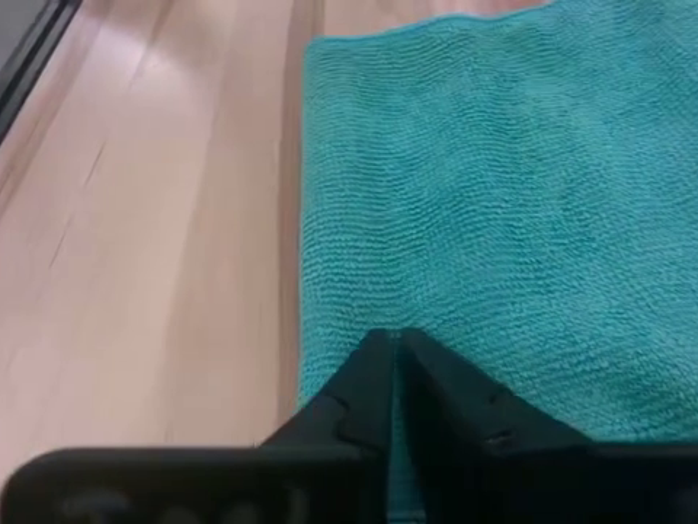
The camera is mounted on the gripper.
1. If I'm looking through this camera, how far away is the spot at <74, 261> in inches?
around 5.9 in
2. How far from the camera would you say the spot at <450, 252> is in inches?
around 4.7 in
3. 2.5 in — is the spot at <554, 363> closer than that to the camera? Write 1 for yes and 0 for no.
0
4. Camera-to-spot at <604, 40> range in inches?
around 5.9 in
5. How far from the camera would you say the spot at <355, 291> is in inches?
around 4.6 in
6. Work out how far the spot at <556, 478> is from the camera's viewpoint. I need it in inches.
around 1.6 in
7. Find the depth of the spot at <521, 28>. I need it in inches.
around 6.2 in
